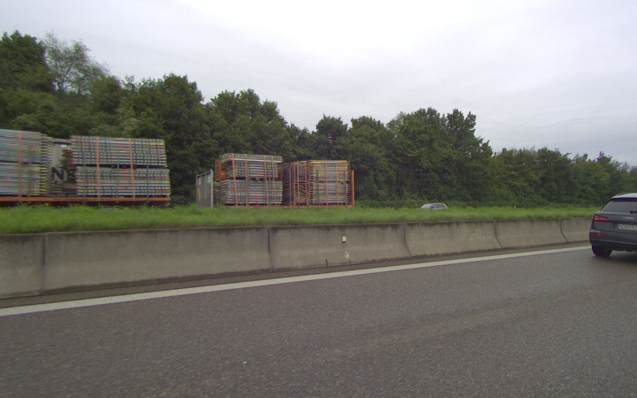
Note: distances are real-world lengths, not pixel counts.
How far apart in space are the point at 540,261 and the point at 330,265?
466 centimetres

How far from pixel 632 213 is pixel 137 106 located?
36750 millimetres

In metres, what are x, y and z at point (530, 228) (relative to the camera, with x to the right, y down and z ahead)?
(6.57, 0.88, 11.69)

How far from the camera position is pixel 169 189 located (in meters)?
14.0

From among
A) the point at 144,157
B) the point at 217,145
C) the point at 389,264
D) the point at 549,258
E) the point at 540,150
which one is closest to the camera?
the point at 389,264

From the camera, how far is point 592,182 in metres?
78.6

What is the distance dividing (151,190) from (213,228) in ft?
27.7

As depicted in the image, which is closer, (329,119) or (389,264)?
(389,264)

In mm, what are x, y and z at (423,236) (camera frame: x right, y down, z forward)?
(2592, 893, 9212)

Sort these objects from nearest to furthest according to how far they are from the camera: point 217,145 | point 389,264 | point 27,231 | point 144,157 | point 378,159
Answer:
point 27,231, point 389,264, point 144,157, point 217,145, point 378,159

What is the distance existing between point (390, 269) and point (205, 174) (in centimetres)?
986

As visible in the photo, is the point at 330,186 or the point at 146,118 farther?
the point at 146,118

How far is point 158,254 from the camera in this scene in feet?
19.4

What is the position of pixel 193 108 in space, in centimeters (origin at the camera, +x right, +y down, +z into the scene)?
(-1259, -876, 3650)

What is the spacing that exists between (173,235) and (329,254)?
3.08 meters

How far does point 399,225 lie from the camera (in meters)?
8.83

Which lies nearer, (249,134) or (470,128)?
(249,134)

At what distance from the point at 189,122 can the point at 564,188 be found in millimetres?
70274

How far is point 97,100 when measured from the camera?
34.3m

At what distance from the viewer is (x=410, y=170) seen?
5496cm

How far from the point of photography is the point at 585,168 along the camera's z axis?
261 ft

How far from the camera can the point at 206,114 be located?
39.2 meters

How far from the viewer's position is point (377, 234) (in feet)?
27.6
